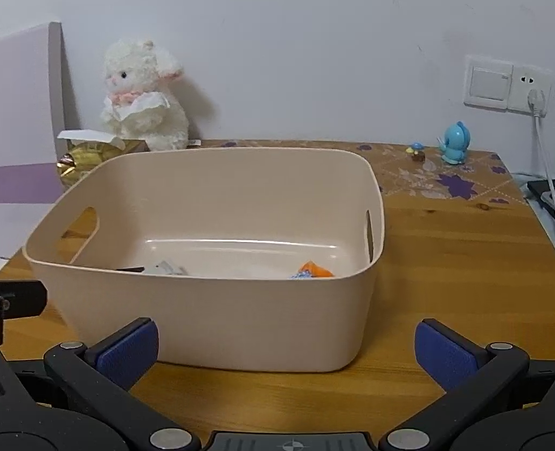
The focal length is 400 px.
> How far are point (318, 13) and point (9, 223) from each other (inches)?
33.1
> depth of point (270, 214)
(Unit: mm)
450
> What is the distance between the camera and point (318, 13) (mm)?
610
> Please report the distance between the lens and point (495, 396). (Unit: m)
0.067
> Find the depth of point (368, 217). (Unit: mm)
367
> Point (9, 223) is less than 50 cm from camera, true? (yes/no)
No.
